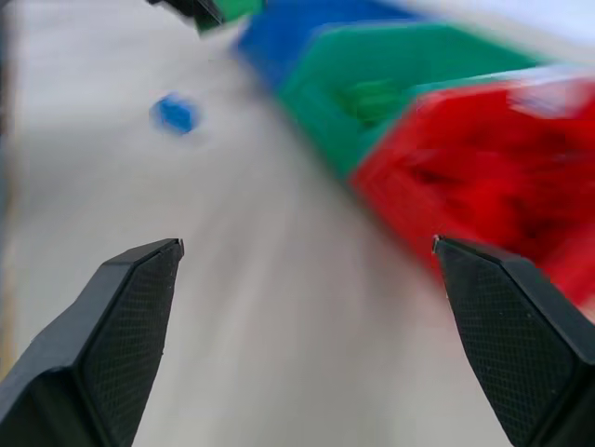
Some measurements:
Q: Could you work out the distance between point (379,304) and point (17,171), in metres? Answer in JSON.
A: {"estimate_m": 0.249}
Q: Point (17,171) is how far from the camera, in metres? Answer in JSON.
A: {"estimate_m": 0.245}
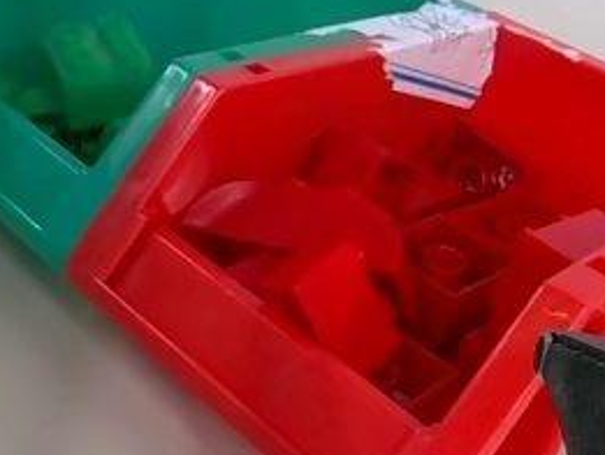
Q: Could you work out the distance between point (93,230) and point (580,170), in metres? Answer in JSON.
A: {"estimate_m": 0.162}
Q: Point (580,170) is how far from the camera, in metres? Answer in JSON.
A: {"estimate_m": 0.312}
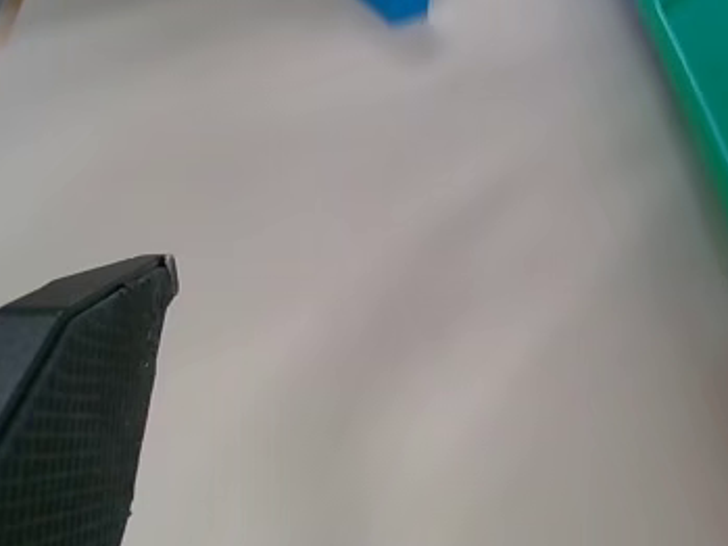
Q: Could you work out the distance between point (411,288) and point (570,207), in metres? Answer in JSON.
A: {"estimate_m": 0.053}
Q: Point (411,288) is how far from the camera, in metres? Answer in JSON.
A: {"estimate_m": 0.200}
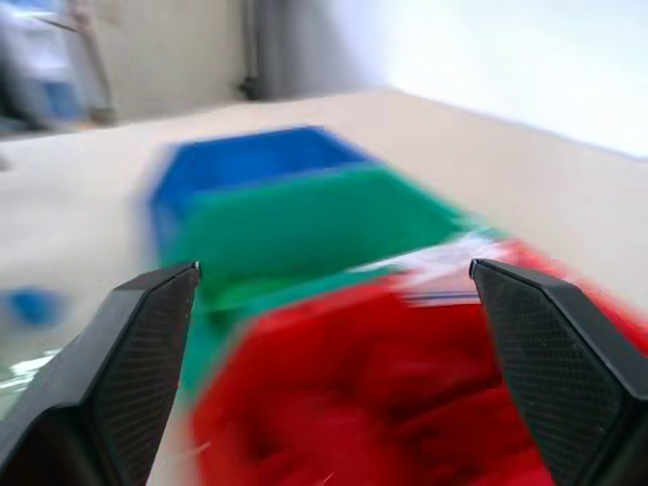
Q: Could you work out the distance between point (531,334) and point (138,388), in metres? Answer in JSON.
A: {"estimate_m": 0.071}
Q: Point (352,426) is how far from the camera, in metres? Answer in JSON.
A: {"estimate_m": 0.142}
